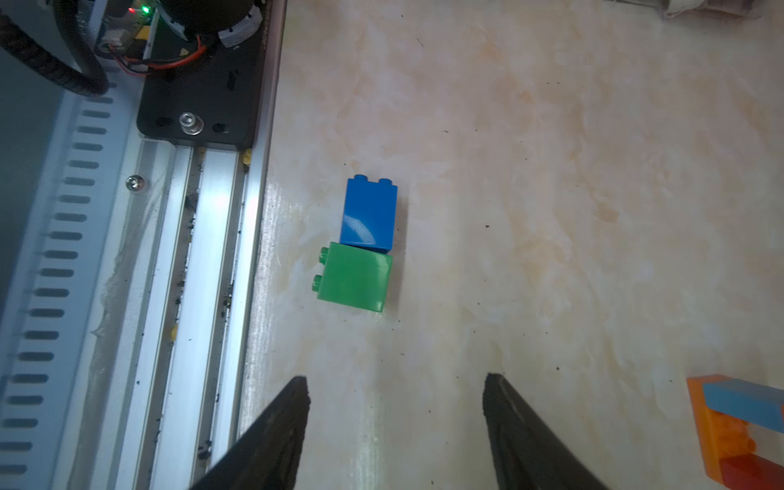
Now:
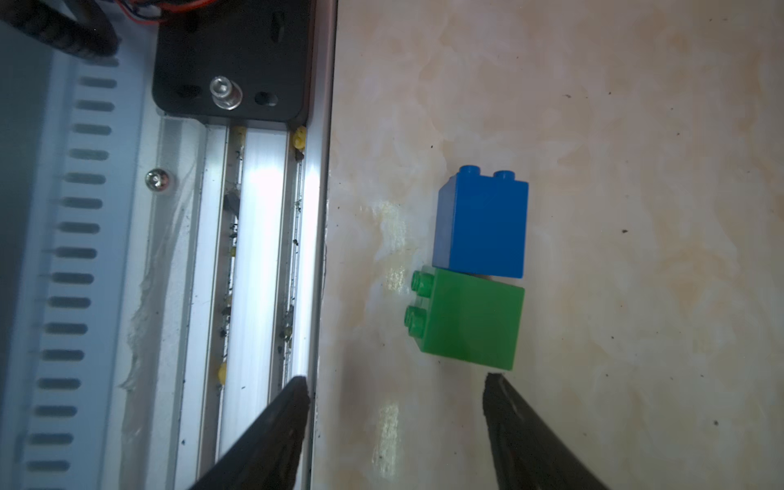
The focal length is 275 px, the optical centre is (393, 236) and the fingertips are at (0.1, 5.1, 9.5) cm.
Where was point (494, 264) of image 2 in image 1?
[371, 239]
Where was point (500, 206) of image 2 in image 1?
[378, 201]
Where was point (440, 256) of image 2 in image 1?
[340, 237]
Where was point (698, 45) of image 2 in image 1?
[539, 99]
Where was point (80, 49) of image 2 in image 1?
[81, 89]
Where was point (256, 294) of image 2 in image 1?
[205, 270]
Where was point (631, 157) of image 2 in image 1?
[491, 174]
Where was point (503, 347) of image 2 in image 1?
[373, 295]
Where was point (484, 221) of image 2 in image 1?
[365, 210]
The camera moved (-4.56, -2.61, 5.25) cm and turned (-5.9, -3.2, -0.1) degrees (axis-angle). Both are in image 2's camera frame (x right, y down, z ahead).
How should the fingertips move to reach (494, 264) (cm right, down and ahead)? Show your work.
In image 1: (371, 239)
Lens distortion: small
Without the rotation = (371, 239) rotated by (5.9, 3.2, 0.1) degrees = (386, 211)
Shift in x = 386 - 494 = -108 px
Pixels from centre = 386 - 393 = -7 px
Depth = (focal length * move right - pixels from centre * move ahead) / shift = (275 * (-4.56) - (-7) * 5.25) / (-108) = (-1254 - (-36.75)) / (-108) = -1217.25 / (-108) = 11.3 cm
Right of the camera = (x - centre x) * depth / focal length = (494 - 393) * 11.3 / 275 = 4.2 cm
Down from the camera = (y - centre y) * depth / focal length = (264 - 236) * 11.3 / 275 = 1.2 cm
Offset = (right, down, depth) - fingertips = (4.2, 1.2, 11.3) - (0.1, 5.1, 9.5) = (4.1, -3.9, 1.8) cm
Would closing now pinch that exact spot? no
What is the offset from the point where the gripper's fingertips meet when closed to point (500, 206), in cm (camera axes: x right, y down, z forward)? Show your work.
In image 1: (378, 201)
Lens distortion: small
Without the rotation = (378, 201) rotated by (5.9, 3.2, 0.1) degrees = (393, 172)
Shift in x = 393 - 500 = -107 px
Pixels from centre = 393 - 393 = 0 px
Depth = (focal length * move right - pixels from centre * move ahead) / shift = (275 * (-4.56) - 0 * 5.25) / (-107) = (-1254 - 0) / (-107) = -1254 / (-107) = 11.7 cm
Right of the camera = (x - centre x) * depth / focal length = (500 - 393) * 11.7 / 275 = 4.6 cm
Down from the camera = (y - centre y) * depth / focal length = (206 - 236) * 11.7 / 275 = -1.3 cm
Offset = (right, down, depth) - fingertips = (4.6, -1.3, 11.7) - (0.1, 5.1, 9.5) = (4.5, -6.4, 2.2) cm
Would closing now pinch that exact spot? no
